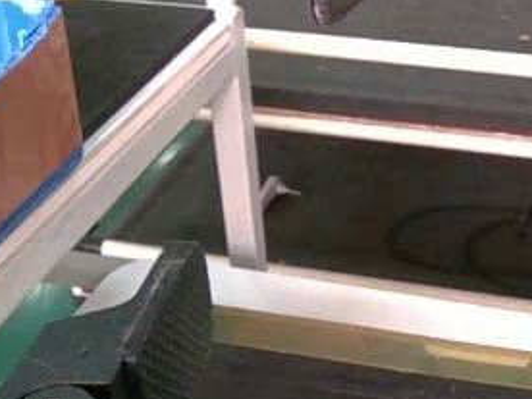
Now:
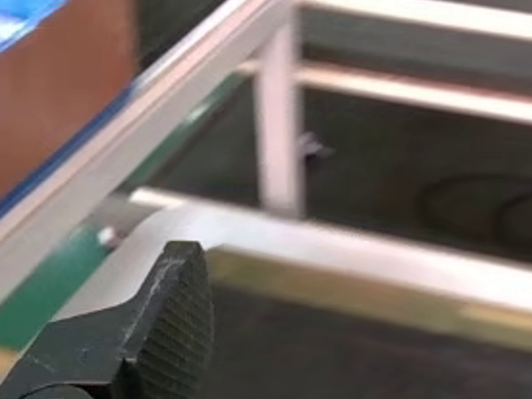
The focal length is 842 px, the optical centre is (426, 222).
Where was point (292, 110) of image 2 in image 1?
[251, 157]
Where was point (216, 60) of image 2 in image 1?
[169, 115]
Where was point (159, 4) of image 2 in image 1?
[109, 64]
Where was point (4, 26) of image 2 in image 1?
out of view
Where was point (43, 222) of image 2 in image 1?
out of view
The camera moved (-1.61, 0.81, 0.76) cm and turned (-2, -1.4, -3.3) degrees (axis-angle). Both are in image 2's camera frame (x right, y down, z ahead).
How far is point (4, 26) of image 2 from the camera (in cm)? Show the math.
In image 1: out of view, so can't triangulate
Estimated depth ≈ 45.6 cm
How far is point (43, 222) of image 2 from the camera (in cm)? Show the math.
In image 1: out of view, so can't triangulate
Estimated depth ≈ 39.2 cm
